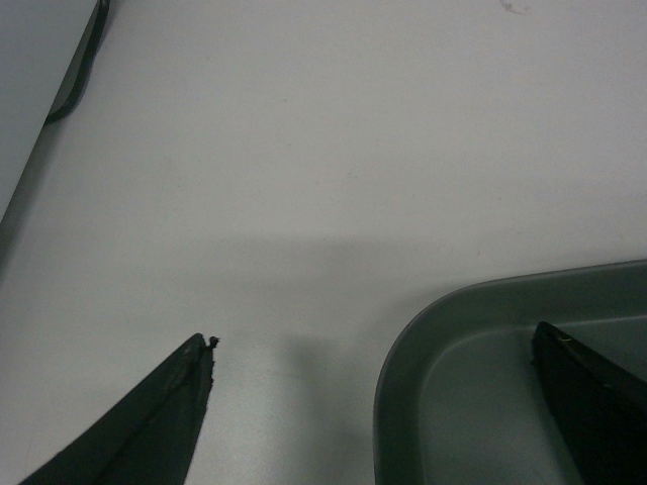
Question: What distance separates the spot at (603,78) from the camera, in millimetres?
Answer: 141 mm

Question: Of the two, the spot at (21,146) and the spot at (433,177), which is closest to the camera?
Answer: the spot at (433,177)

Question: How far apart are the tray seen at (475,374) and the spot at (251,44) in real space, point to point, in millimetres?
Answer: 166 mm

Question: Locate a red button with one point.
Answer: not in the image

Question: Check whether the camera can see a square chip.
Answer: no

